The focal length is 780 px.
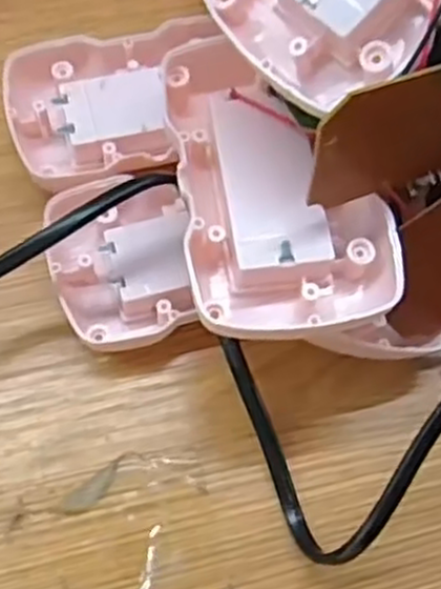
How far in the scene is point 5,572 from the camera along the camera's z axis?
215 millimetres

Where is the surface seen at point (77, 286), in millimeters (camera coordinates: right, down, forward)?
(-45, -2, 249)

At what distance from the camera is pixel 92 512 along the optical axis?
22.3 cm

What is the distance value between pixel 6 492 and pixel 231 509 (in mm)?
65

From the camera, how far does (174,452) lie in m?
0.231

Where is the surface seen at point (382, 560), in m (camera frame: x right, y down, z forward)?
(0.046, 0.076, 0.221)

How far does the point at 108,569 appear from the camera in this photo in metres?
0.217

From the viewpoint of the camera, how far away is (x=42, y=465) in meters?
0.227

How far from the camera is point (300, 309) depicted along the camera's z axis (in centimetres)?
21.2

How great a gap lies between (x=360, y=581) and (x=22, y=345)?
4.82 inches

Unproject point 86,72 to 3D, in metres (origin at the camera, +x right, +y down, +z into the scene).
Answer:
(-0.047, -0.078, 0.277)

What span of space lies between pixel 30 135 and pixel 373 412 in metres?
0.146

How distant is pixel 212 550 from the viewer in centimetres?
22.0

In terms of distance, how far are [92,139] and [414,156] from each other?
0.351 ft

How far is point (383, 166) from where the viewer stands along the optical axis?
7.94 inches

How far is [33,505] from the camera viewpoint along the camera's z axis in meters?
0.223
